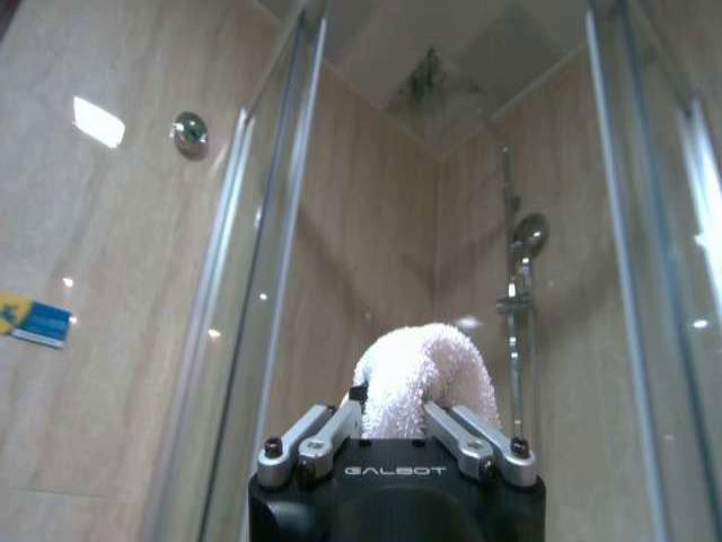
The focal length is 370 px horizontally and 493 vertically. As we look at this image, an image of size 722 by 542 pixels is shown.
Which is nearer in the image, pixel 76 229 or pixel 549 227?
pixel 76 229

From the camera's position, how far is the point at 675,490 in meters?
0.373

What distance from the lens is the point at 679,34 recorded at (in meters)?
0.991

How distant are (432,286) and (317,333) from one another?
53.1 cm

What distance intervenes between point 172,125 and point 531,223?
1079 millimetres

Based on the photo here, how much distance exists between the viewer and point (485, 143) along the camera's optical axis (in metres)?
1.437

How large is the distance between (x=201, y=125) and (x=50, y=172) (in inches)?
13.77

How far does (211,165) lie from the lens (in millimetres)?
1036

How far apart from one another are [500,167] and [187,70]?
105.2 centimetres

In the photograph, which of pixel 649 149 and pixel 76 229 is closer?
pixel 649 149

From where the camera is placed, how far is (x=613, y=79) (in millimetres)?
636

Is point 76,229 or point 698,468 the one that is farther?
point 76,229

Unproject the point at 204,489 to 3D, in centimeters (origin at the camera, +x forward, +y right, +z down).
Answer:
(51.5, -23.0, 22.8)

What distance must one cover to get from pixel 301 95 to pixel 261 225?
0.753ft

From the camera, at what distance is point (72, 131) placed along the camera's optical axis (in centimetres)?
85.6

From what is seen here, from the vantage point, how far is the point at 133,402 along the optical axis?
31.49 inches

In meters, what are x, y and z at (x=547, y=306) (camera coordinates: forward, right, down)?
(1.001, 0.494, 0.064)

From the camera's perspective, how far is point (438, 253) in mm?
1478

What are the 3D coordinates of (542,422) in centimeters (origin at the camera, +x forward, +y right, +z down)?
(89.6, 42.9, 27.1)

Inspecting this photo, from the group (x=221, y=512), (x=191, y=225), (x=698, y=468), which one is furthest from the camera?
(x=191, y=225)

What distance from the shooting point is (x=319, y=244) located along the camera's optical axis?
1.191 metres

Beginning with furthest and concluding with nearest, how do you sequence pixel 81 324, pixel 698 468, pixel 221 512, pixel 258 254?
pixel 81 324 > pixel 258 254 > pixel 221 512 > pixel 698 468

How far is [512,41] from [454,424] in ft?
4.380
